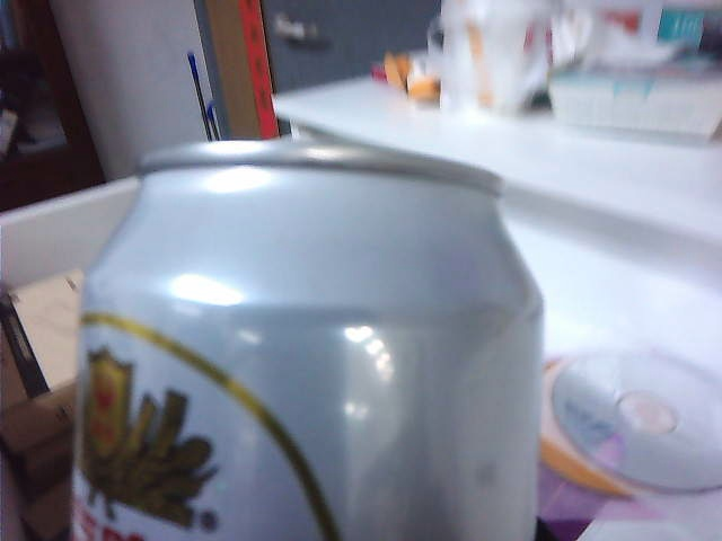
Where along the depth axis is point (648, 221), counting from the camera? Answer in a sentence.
As far as I can tell, point (648, 221) is 31.1 centimetres from the camera.

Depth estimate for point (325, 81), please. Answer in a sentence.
Point (325, 81) sits 146.3 centimetres from the camera.

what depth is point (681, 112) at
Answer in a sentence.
The distance from the camera to point (681, 112) is 36.1 centimetres.

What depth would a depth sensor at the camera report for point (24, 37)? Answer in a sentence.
Point (24, 37) is at a depth of 164.5 centimetres.

